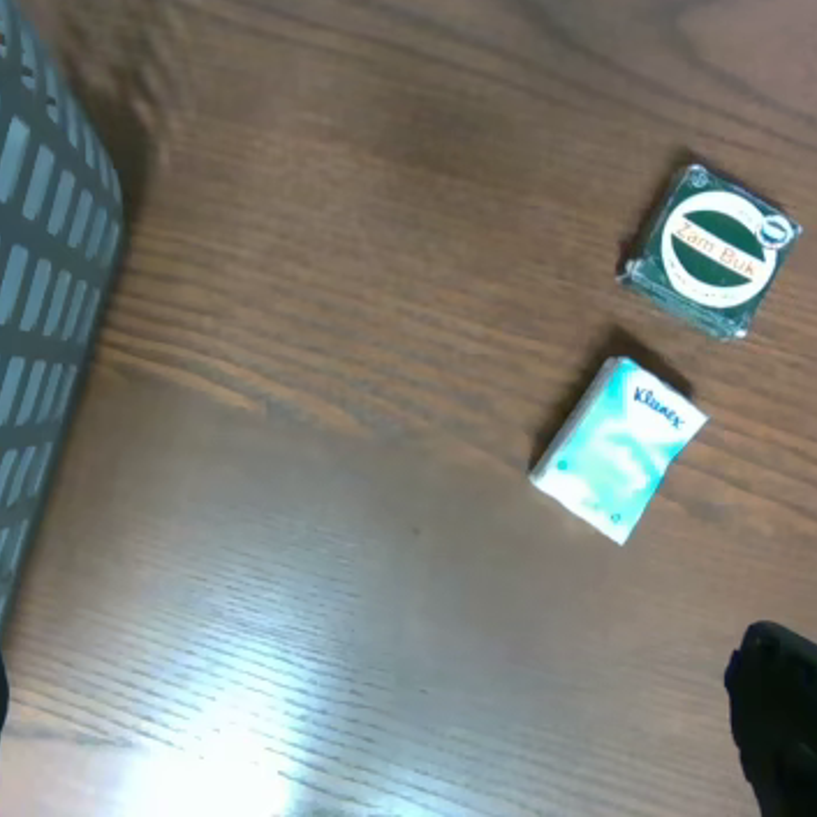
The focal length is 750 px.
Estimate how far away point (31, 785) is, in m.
0.38
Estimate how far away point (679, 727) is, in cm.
37.3
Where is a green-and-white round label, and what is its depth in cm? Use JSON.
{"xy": [720, 237], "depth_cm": 35.8}
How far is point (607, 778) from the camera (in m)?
0.37
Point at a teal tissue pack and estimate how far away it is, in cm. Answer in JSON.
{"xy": [635, 422], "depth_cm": 34.8}
